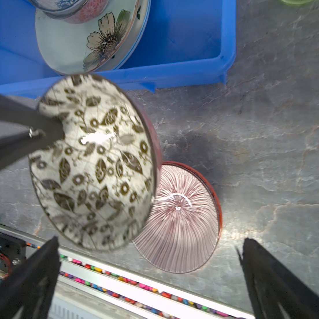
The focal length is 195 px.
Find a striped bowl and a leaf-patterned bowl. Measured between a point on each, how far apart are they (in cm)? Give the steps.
Striped bowl: pixel (180, 221), depth ≈ 24.4 cm
Leaf-patterned bowl: pixel (92, 168), depth ≈ 18.9 cm
Difference across the image ≈ 11.7 cm
Depth difference = 24.4 − 18.9 = 5.5 cm
Distance = √(difference across the image² + depth difference²) = √(11.7² + 5.5²) = 12.9 cm
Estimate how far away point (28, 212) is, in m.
0.409
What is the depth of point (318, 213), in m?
0.226
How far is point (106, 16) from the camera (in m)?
0.290
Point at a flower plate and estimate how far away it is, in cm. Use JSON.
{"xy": [68, 41], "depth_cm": 31.6}
